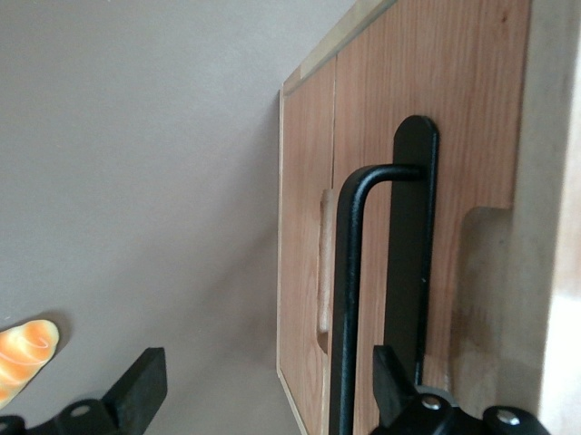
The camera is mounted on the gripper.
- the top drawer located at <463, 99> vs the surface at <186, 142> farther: the surface at <186, 142>
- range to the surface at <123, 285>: 14.1 in
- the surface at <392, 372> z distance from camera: 4.8 in
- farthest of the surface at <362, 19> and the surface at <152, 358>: the surface at <362, 19>
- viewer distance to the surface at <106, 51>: 12.8 in
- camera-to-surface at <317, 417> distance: 10.6 in
